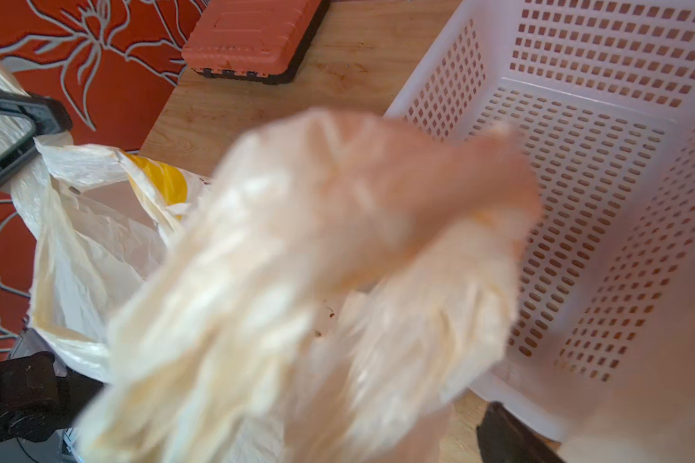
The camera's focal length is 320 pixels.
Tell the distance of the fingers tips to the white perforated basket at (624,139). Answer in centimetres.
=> 41.1 cm
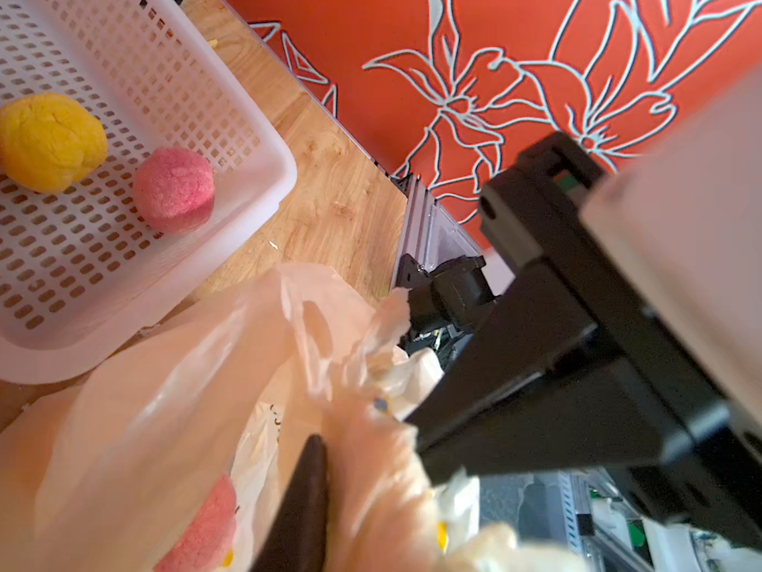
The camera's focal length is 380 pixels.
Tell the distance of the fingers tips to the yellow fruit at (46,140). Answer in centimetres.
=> 28.2 cm
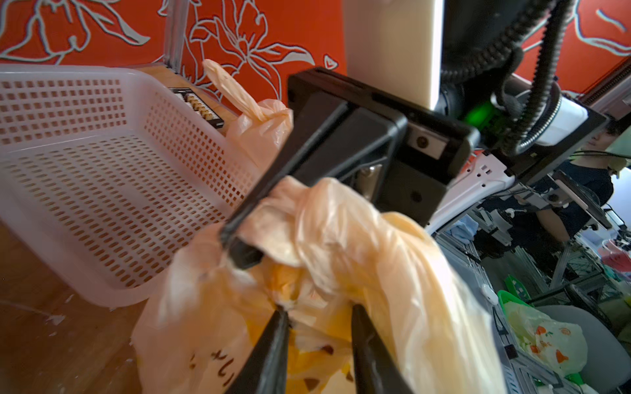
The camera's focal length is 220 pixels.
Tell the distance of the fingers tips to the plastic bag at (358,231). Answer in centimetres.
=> 4.4 cm
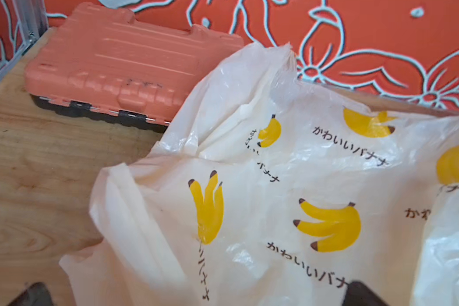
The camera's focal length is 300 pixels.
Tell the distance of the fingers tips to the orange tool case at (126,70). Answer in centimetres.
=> 30.1 cm
